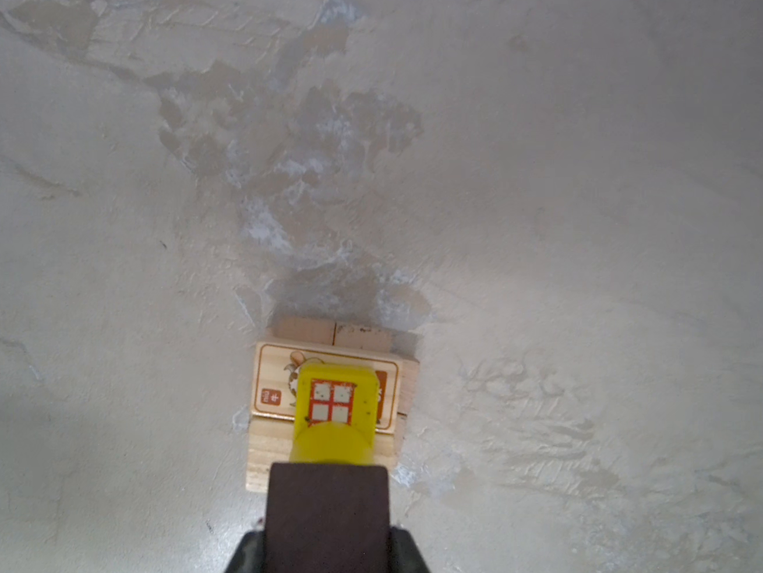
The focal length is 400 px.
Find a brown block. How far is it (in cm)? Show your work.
Pixel: (328, 503)
Opposite edges: (265, 533), (388, 538)
Size in pixels = sqrt((388 - 265)^2 + (538 - 533)^2) = 123 px
Actual size: about 2.9 cm
Distance = focal length * actual size / size in pixels = 400 * 2.9 / 123 = 9.4 cm
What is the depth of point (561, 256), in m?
0.195
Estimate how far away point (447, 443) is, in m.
0.205
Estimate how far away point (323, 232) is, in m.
0.196
